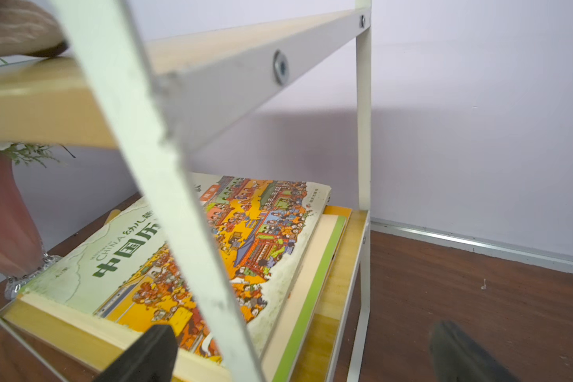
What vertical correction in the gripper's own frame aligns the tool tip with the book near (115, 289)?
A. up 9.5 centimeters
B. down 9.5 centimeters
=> B
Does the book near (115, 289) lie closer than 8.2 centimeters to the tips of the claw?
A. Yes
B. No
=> B
